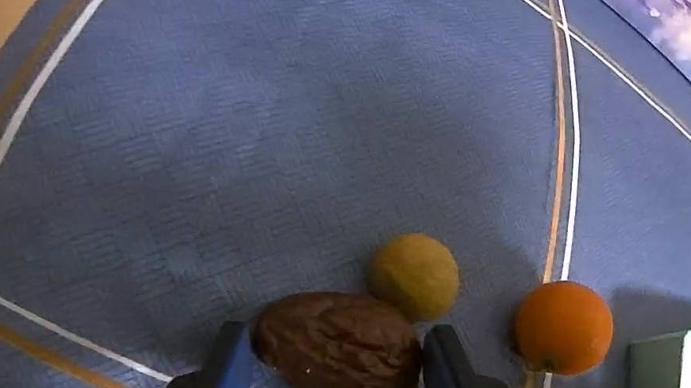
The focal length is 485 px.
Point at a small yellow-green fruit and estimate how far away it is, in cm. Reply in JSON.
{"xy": [413, 277], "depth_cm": 13.4}
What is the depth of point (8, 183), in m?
0.112
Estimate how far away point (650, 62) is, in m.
0.281
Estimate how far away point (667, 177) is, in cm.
23.6
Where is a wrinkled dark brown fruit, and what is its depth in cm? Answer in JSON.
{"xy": [339, 365], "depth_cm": 11.2}
